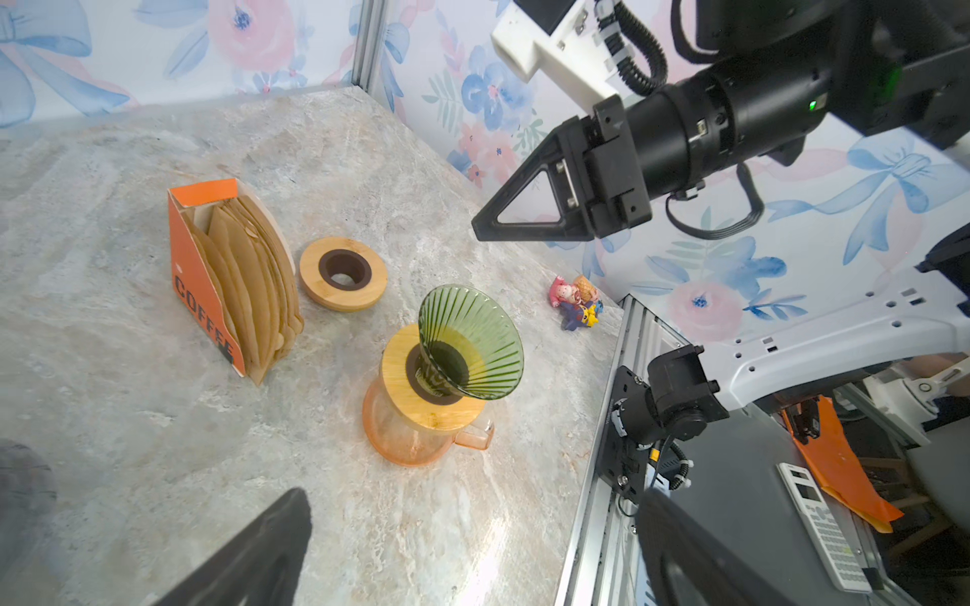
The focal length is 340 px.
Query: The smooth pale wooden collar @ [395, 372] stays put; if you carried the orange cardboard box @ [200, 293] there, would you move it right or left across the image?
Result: right
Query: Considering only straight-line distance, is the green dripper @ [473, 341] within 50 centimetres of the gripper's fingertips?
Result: yep
